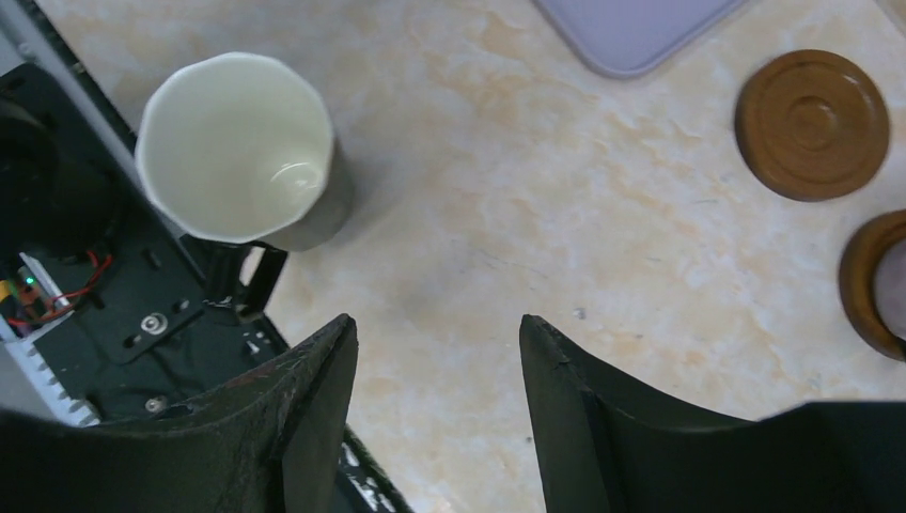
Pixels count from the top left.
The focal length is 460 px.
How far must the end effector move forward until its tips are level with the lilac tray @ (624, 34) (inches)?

10.1 inches along the approach axis.

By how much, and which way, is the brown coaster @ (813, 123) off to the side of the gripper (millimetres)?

263 millimetres to the right.

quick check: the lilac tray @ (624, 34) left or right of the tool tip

Right!

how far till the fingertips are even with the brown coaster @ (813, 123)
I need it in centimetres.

The brown coaster @ (813, 123): 20.4 centimetres.

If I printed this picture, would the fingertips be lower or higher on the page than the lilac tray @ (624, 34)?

In the picture, the fingertips appear lower than the lilac tray @ (624, 34).

